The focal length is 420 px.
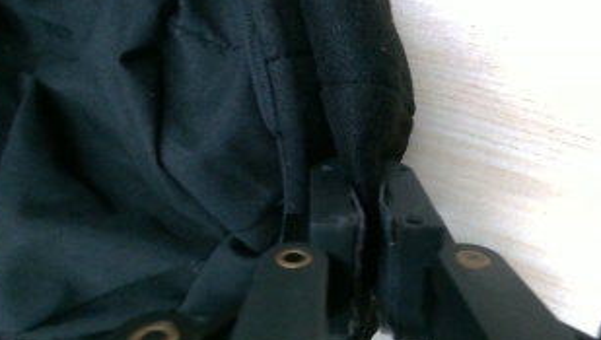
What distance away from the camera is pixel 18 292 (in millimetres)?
142

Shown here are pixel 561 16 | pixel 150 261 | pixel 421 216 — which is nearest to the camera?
pixel 421 216

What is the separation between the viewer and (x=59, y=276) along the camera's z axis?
145mm

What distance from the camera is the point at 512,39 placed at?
0.402ft

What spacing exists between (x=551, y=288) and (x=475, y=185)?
4.0 centimetres

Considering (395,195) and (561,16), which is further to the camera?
(561,16)

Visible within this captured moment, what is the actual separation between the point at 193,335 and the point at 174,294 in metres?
0.100

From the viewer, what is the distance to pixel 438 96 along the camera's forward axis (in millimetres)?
134

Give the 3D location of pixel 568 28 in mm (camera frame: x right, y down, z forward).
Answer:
(77, -41, 116)

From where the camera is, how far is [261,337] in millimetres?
55

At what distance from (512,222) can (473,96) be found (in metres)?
0.042

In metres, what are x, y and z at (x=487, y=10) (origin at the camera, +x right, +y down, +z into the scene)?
(0.057, -0.048, 0.124)

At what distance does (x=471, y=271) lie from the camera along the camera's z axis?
0.066m

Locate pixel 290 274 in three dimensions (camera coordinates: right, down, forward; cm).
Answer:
(-0.1, 1.7, 6.7)

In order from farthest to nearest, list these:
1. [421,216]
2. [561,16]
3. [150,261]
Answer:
1. [150,261]
2. [561,16]
3. [421,216]

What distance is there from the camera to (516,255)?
13.2 cm

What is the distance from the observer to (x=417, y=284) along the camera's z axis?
7.8 centimetres

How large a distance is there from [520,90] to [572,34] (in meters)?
0.020

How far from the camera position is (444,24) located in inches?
5.10

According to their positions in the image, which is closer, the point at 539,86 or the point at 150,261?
the point at 539,86

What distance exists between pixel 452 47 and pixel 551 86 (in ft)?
0.102

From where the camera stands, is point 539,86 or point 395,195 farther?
point 539,86
